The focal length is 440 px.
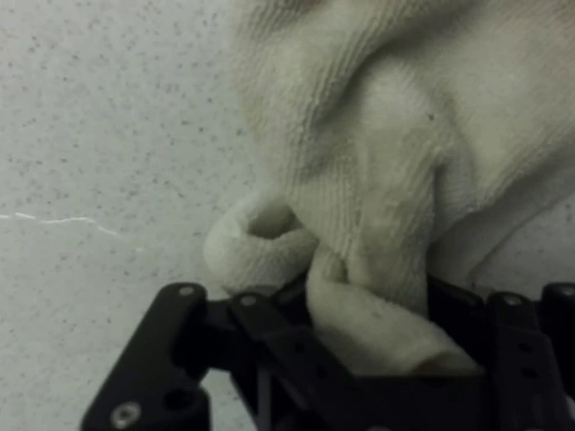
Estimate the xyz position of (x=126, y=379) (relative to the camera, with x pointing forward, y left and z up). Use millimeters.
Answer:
(90, 34, -34)

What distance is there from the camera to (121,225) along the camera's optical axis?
6.78 inches

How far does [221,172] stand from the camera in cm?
16.4

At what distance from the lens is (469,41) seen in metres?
0.148

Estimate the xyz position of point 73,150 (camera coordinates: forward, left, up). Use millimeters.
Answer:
(164, 82, 25)

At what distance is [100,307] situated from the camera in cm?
18.4

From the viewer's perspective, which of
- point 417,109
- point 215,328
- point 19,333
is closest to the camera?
point 215,328

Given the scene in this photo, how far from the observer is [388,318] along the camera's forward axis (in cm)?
12.4

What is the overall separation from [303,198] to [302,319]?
1.63 inches

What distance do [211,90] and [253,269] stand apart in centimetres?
6.6

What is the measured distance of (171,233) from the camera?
0.564 ft

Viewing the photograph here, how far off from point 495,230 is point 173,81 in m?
0.129

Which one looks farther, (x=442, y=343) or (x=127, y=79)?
(x=127, y=79)

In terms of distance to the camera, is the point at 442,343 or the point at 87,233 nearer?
the point at 442,343

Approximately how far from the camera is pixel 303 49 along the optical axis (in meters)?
0.143

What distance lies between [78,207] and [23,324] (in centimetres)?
6.4

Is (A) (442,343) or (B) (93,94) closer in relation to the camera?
(A) (442,343)

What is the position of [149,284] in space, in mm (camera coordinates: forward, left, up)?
(179, 57, -28)

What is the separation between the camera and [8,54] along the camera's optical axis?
0.156 meters

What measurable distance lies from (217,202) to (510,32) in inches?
4.51

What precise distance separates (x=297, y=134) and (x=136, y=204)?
70 mm

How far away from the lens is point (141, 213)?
0.559ft

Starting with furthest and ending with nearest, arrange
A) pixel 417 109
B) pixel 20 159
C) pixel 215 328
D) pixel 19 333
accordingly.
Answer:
pixel 19 333 > pixel 20 159 > pixel 417 109 > pixel 215 328
